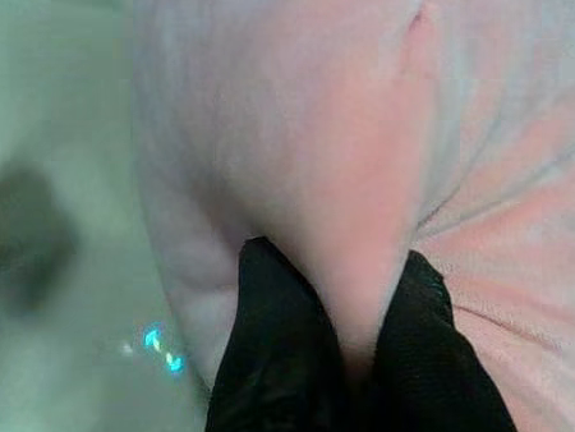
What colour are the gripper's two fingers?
Black
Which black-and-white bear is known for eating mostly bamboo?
The giant panda
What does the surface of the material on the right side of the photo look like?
It is soft and fabric-like, with creases and folds running across it.
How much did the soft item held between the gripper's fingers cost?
The photo doesn't show its price, so I can't tell.
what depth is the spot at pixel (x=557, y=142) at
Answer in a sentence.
From where the picture was taken, the spot at pixel (x=557, y=142) is about 4.8 inches away.
